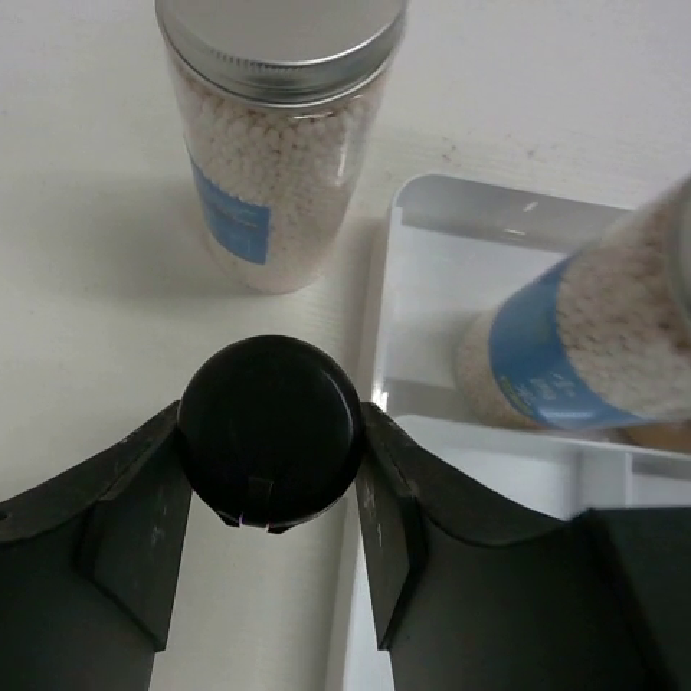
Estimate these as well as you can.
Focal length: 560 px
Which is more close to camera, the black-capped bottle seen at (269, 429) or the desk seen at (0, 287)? black-capped bottle
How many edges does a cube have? 12 edges
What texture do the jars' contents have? They look grainy, like lots of small pellets.
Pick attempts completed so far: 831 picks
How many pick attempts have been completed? 831 picks
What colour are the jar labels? The labels on the jars are blue.
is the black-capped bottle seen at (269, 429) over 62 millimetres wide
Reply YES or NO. NO.
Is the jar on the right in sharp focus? No, it's blurry
